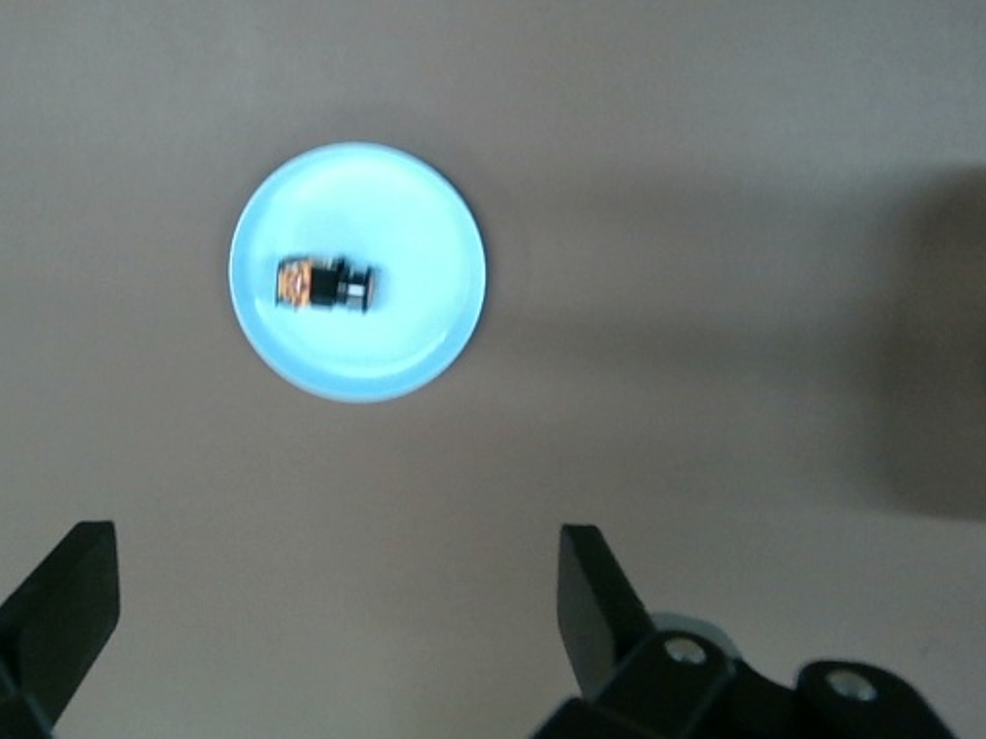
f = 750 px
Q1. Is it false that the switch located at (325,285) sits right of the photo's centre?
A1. yes

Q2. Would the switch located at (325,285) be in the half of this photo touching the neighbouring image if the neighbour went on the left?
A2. yes

